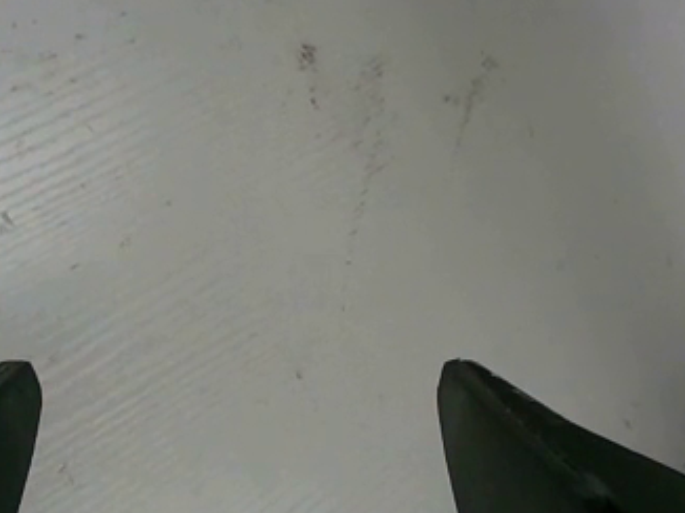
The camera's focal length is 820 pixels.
Depth order question: does the spot at pixel column 312, row 3 come after the spot at pixel column 627, row 463 going away from the camera? -> yep
How far does the camera sit from the spot at pixel column 379, row 318 in centimetres? Just the number. -> 29.0
Checking: how far is the spot at pixel column 488, row 70 from my camera right now in centimetres? Just the number. -> 36.2
So how far away from us is the spot at pixel column 320, row 194 in this picture in centimetres? Just the number. -> 28.8
How far back from the lens is the spot at pixel column 150, row 261 in centimetres? Just the number. -> 24.1
what is distance between the spot at pixel column 312, row 3 and the spot at pixel column 150, row 261
In centimetres, please. Just the number. -> 12.6
Where along the depth axis is the spot at pixel column 511, row 484, counting from the camera in centimetres? Just the number. -> 10.8
